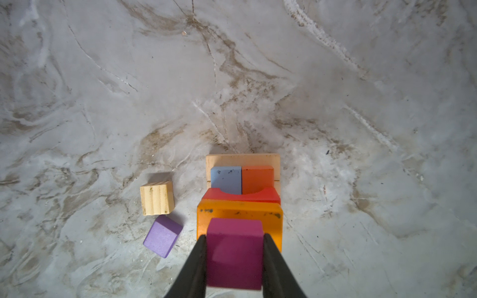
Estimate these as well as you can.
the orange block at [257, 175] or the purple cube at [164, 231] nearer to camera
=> orange block
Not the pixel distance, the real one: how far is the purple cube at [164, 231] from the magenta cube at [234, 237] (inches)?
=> 4.9
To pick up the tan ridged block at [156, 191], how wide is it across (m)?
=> 0.033
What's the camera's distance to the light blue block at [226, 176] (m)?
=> 0.155
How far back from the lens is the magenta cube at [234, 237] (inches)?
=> 3.4
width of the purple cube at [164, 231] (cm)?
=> 3.0
